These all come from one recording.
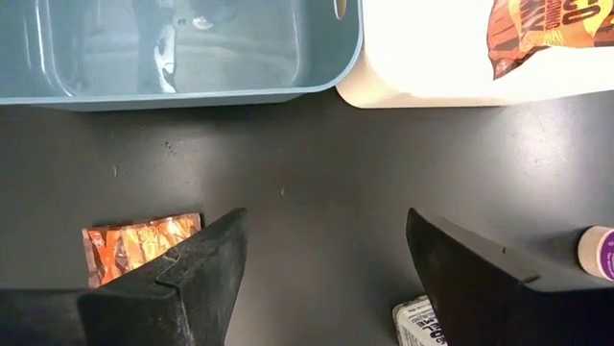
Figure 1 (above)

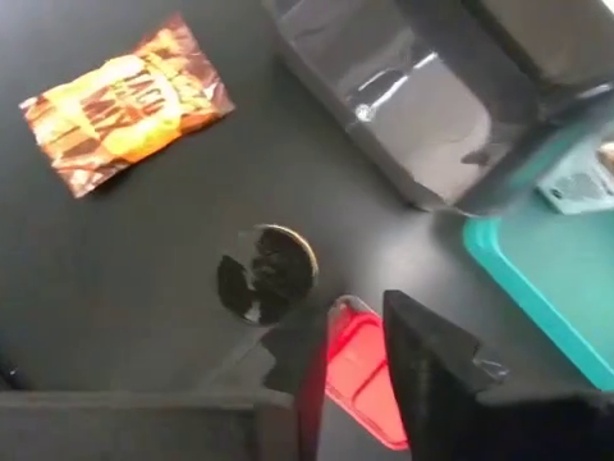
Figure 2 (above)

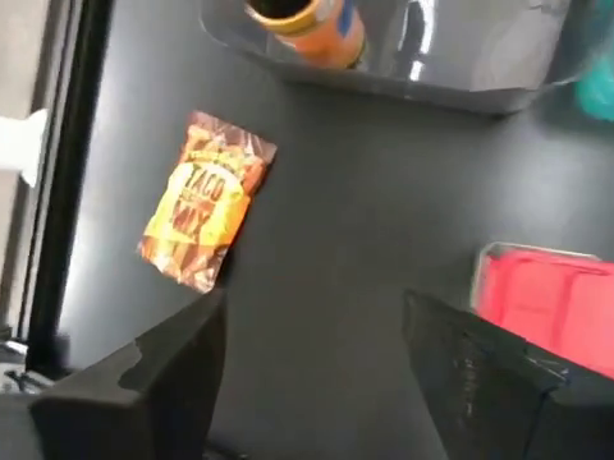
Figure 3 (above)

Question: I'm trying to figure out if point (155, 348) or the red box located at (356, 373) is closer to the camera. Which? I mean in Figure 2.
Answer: red box located at (356, 373)

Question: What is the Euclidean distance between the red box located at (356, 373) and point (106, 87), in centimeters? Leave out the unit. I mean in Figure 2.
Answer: 24.2

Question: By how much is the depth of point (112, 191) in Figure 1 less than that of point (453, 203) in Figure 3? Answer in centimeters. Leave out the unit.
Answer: 5.5

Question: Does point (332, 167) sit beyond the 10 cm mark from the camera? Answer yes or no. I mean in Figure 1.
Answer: yes

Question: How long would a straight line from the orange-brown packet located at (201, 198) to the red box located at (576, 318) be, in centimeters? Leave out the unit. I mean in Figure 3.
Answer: 23.5

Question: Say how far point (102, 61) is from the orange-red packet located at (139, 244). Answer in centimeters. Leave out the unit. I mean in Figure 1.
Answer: 12.7

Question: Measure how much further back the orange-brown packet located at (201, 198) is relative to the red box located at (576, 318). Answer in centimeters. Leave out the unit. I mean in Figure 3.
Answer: 12.3

